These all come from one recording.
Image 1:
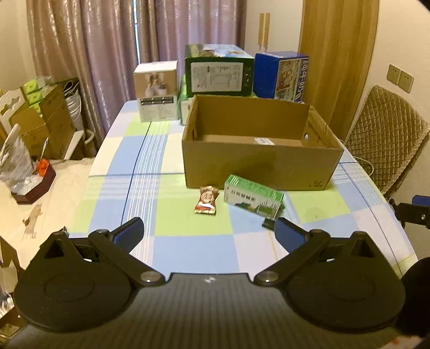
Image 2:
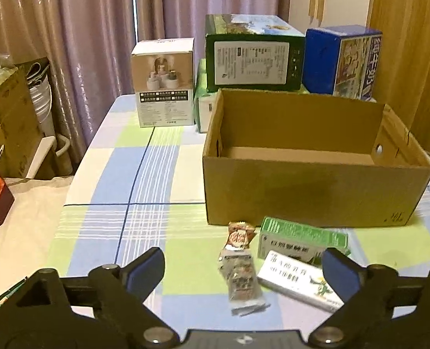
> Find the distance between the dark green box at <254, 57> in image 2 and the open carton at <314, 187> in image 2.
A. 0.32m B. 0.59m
A. 0.32m
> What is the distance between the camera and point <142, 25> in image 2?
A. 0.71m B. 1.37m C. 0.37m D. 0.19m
B. 1.37m
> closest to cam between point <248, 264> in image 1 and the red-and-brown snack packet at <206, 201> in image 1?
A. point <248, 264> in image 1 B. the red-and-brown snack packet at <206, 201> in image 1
A. point <248, 264> in image 1
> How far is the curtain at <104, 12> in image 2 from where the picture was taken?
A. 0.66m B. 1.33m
B. 1.33m
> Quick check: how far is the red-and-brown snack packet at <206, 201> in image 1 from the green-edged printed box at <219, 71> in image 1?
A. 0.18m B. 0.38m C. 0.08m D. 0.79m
B. 0.38m
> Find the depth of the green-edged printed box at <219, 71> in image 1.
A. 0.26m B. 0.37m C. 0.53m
C. 0.53m
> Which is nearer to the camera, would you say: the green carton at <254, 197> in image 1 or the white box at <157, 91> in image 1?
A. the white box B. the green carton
B. the green carton
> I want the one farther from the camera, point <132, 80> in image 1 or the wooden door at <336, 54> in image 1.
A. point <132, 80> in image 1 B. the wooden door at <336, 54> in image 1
A. point <132, 80> in image 1
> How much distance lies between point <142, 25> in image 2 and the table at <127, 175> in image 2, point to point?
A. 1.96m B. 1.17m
B. 1.17m
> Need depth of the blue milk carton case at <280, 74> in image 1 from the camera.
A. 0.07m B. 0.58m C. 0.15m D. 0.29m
B. 0.58m
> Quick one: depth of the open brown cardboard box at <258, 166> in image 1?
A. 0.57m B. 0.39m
B. 0.39m
